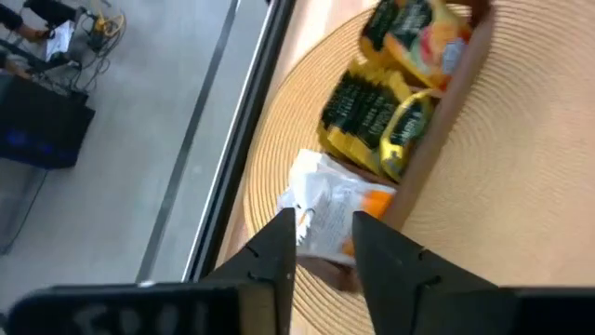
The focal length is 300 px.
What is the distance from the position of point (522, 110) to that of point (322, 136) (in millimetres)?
165

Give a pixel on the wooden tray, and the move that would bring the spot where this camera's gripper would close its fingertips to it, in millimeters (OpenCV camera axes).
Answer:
(446, 102), offset (99, -69, 112)

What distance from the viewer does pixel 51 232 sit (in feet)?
6.303

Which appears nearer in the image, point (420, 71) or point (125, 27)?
point (420, 71)

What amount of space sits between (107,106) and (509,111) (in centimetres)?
238.0

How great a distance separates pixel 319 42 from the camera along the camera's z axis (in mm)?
347

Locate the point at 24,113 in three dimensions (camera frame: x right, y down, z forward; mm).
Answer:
(-1636, -335, 1769)

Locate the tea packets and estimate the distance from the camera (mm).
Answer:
[373,111], 217 mm

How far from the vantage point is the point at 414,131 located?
0.219 m

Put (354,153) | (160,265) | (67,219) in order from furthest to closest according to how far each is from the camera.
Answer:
1. (67,219)
2. (160,265)
3. (354,153)

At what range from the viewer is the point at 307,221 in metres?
0.210

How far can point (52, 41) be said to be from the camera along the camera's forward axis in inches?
91.79

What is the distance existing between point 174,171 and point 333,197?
62.58 inches

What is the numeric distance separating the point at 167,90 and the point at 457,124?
6.272 ft

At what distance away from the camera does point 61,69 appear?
89.64 inches

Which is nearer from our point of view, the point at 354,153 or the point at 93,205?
the point at 354,153

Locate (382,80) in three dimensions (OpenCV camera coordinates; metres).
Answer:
(0.060, -0.065, 0.217)

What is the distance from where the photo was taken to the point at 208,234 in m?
0.329

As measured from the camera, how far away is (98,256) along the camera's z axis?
1.686m
